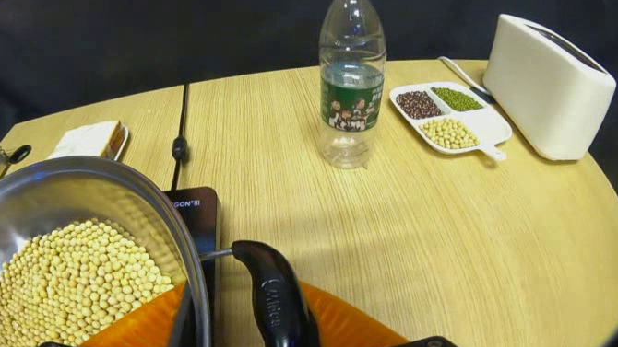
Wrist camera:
Question: which is nearer, the surface at [176, 70] or the surface at [143, 292]
Answer: The surface at [143, 292].

Question: Which is nearer to us in this shot, the pot located at [52, 198] or the surface at [279, 103]?
Answer: The pot located at [52, 198].

Question: depth from camera for the surface at [11, 286]
Answer: Around 132 mm.

Question: Which of the surface at [95, 277] and the surface at [108, 38] is the camera farther from?
Answer: The surface at [108, 38].

Question: distance camera the surface at [206, 221]
Answer: Around 212 mm.

